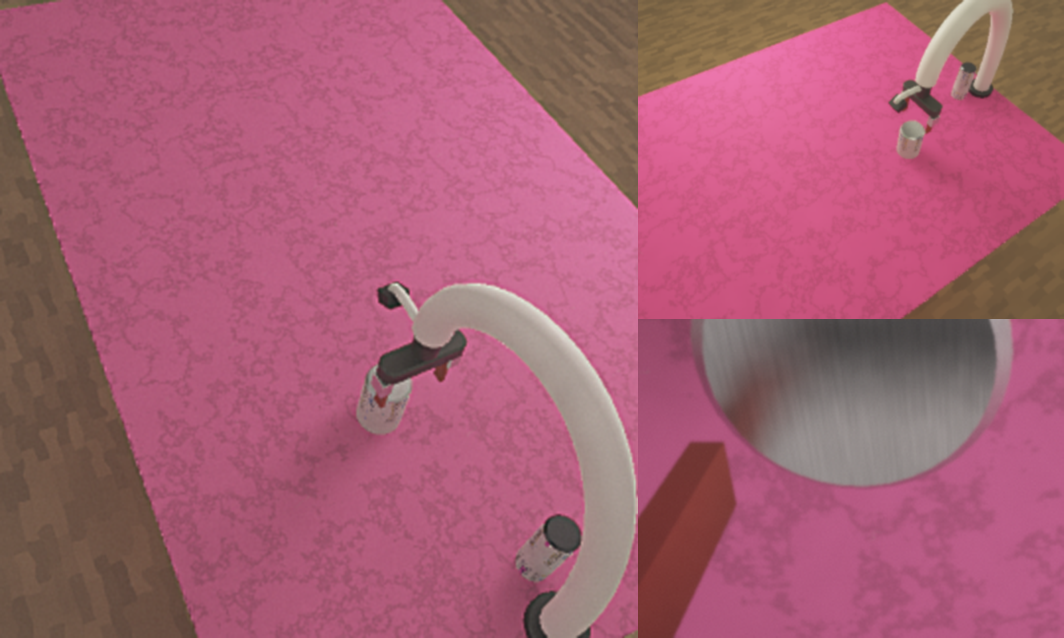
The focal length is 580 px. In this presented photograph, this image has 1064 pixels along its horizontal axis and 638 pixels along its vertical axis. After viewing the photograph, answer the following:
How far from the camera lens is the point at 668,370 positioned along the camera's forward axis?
10.27 inches

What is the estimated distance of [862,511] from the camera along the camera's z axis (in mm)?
295

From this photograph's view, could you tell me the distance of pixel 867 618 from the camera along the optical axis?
1.111ft

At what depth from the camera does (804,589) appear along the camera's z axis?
330mm

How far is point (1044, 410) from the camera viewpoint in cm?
24.9

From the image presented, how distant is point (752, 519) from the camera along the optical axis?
30.5 cm

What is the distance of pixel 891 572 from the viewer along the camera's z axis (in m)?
0.316

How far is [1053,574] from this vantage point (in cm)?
30.5
